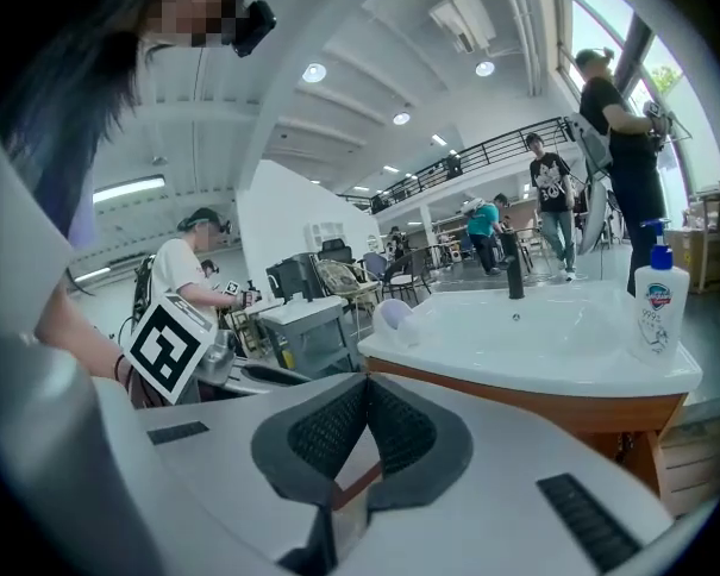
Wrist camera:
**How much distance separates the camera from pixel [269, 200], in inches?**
Around 126.6 inches

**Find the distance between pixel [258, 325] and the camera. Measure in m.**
Around 2.937 metres

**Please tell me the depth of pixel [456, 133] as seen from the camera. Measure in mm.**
Around 4525 millimetres

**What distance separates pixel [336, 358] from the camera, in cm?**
Around 113.5 centimetres

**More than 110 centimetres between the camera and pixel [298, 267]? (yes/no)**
Yes

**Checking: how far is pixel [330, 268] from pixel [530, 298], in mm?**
Around 1192 millimetres

